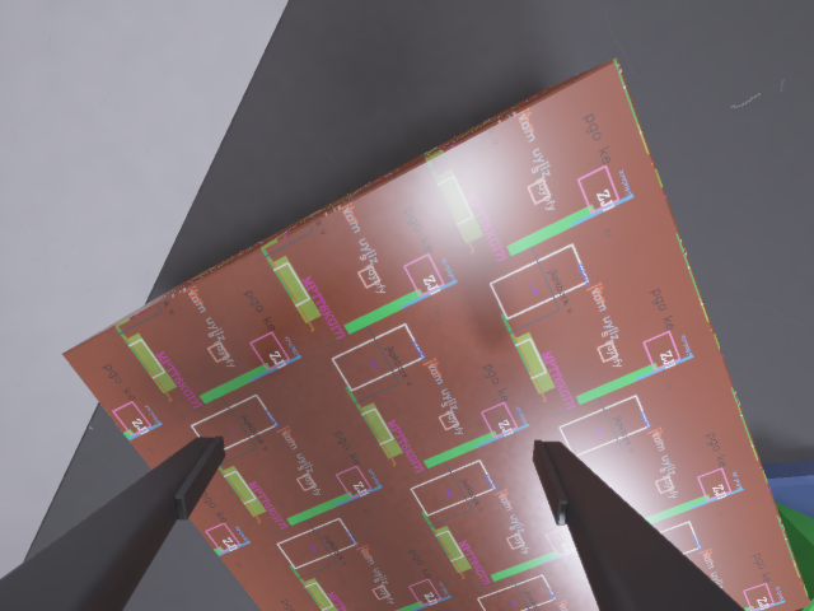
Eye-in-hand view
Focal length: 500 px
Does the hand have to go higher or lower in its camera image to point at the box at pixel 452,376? up
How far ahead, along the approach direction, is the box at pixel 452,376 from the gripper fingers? 2.6 centimeters
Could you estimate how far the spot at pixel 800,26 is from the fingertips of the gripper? 24.5 centimeters
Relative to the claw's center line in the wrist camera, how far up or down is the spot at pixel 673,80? 11.1 centimeters up
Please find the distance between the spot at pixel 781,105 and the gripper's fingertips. 22.9 centimeters
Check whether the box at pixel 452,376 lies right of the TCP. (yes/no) yes
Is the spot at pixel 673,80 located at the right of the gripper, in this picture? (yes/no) yes
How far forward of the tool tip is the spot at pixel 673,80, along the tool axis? 11.3 centimeters
